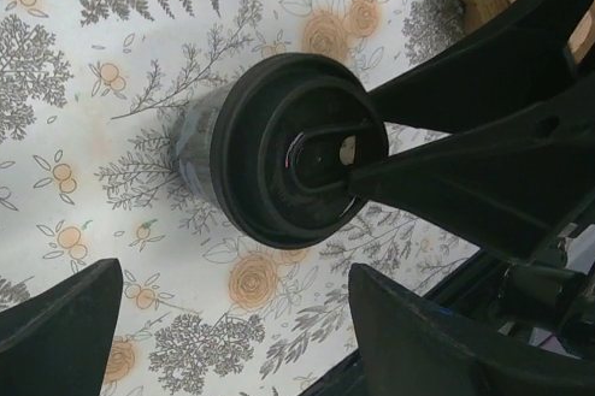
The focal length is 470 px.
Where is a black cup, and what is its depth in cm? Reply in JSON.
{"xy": [269, 145], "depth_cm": 19.0}
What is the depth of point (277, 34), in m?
0.309
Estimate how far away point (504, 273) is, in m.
0.464
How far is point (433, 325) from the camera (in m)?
0.092
